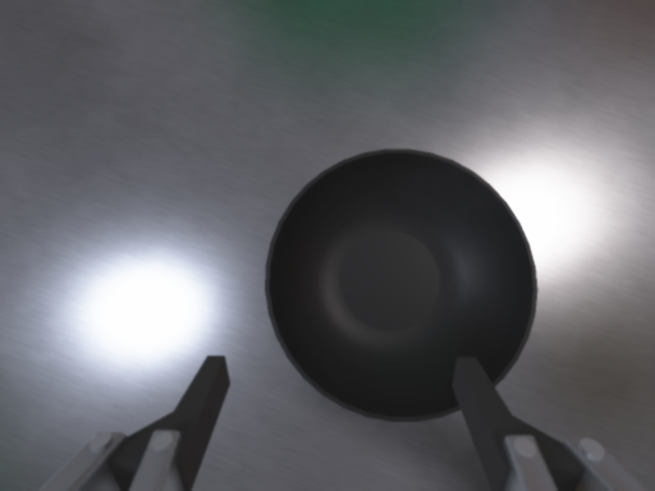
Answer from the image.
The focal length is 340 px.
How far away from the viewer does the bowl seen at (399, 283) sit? Somewhere near 26.7 centimeters.
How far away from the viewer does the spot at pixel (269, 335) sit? Somewhere near 26.7 centimeters.
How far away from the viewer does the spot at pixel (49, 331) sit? Somewhere near 26.8 centimeters.
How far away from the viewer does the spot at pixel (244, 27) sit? Somewhere near 30.0 centimeters.
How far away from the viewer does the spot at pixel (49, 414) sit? Somewhere near 26.0 centimeters.
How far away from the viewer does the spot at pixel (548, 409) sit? Somewhere near 25.8 centimeters.
